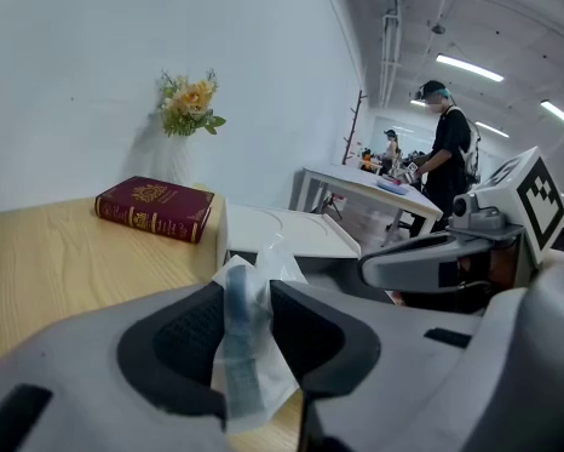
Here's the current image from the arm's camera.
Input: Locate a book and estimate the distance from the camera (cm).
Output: (x=156, y=207), 28.6 centimeters
